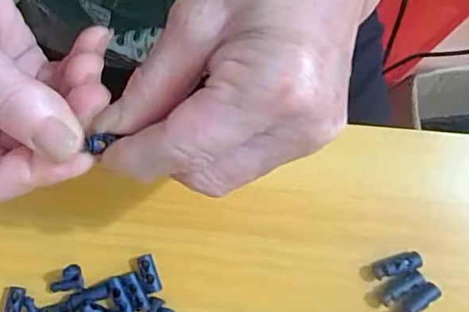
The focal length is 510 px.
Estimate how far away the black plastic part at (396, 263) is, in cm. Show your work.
Edge pixels: (370, 272), (422, 258)
Real size ≈ 2.6 cm
Apparent size = √((422 − 370)² + (272 − 258)²) = 54 px
Depth = focal length × real size / apparent size = 510 × 2.6 / 54 = 24.6 cm
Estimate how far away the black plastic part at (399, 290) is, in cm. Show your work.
Edge pixels: (379, 299), (422, 274)
Real size ≈ 2.4 cm
Apparent size = √((422 − 379)² + (299 − 274)²) = 50 px
Depth = focal length × real size / apparent size = 510 × 2.4 / 50 = 24.5 cm
